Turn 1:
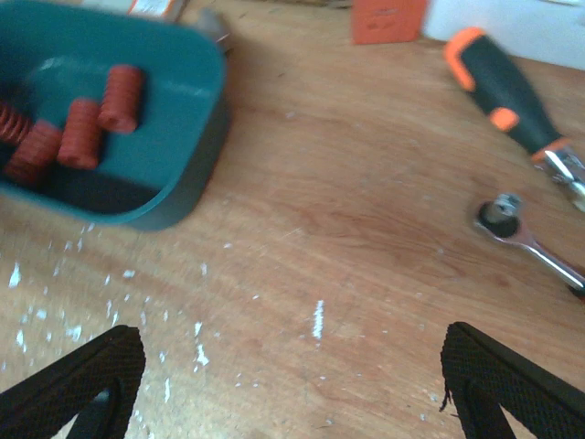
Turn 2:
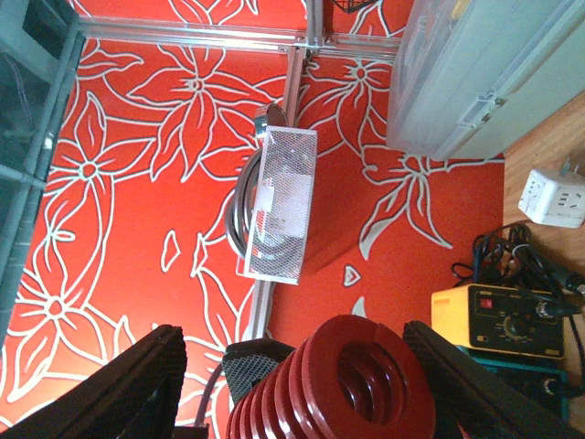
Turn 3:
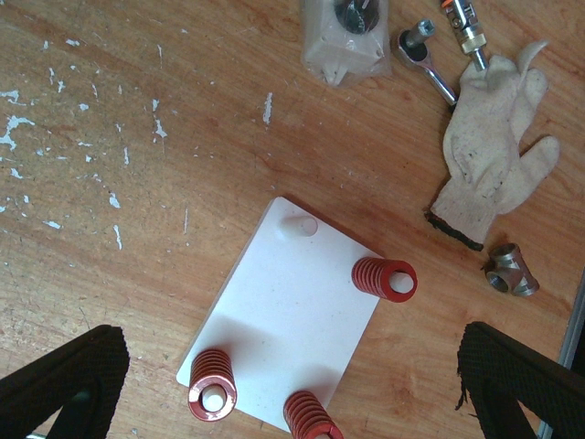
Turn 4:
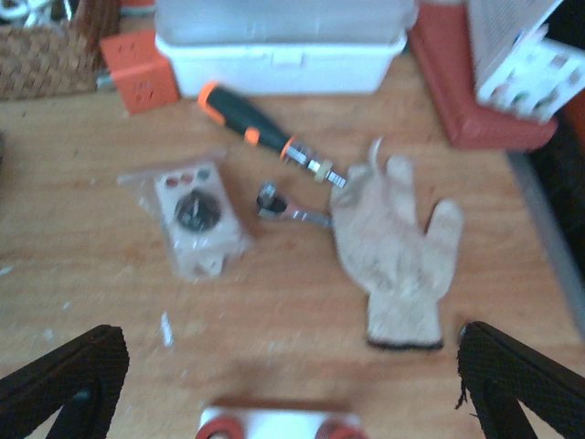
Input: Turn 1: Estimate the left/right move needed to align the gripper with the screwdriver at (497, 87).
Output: right 153 mm
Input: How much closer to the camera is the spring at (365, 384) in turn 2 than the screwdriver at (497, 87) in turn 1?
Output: 190 mm
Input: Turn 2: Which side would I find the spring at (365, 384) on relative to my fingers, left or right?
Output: right
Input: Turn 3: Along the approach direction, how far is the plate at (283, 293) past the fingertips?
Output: approximately 154 mm
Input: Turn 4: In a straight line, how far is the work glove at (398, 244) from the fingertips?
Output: approximately 254 mm
